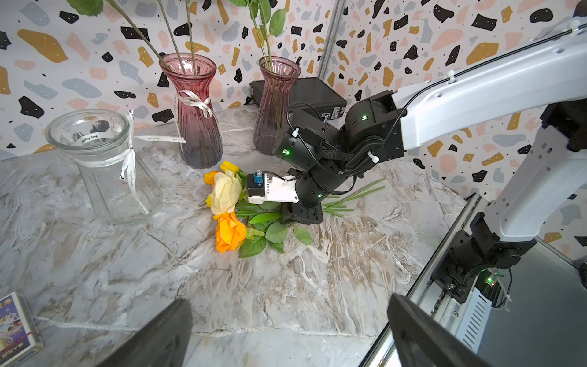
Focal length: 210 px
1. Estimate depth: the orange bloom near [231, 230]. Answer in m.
0.382
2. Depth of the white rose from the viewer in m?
0.400
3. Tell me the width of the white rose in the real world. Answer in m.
0.051
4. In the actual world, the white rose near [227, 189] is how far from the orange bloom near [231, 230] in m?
0.075
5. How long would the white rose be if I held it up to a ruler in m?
0.083
